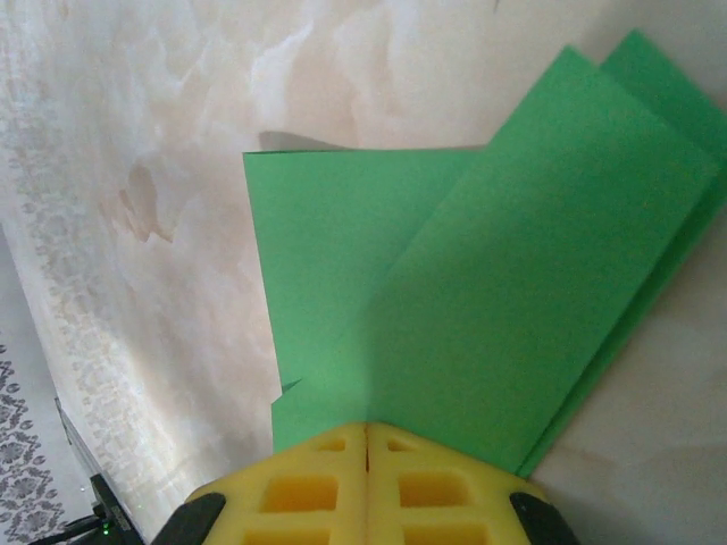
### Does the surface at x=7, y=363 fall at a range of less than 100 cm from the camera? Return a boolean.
true

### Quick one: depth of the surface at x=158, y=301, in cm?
around 17.4 cm

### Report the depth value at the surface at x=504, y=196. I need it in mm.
around 58 mm

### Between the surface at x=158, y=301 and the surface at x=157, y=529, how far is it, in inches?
around 9.5 in

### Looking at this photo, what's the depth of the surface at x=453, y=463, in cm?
around 7.2 cm

